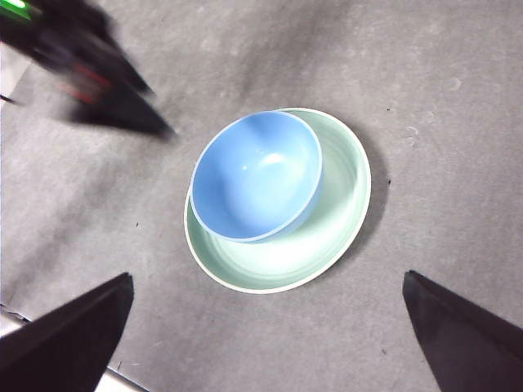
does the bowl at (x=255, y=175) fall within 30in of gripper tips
yes
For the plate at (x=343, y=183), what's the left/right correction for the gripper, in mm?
That's 75mm right.
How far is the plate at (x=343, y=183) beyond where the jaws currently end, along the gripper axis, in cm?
Around 24.1cm forward.
